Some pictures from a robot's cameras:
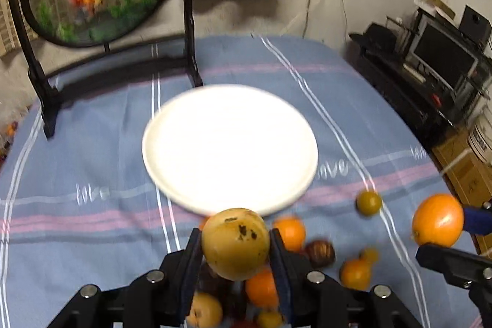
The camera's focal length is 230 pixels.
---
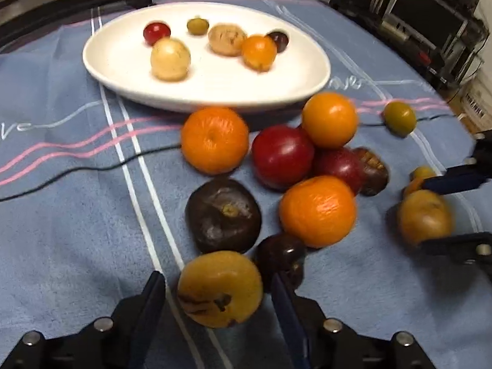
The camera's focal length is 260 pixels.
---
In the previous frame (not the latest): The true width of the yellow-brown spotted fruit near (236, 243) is 3.4 centimetres.
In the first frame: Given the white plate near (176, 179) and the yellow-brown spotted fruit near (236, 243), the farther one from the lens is the white plate.
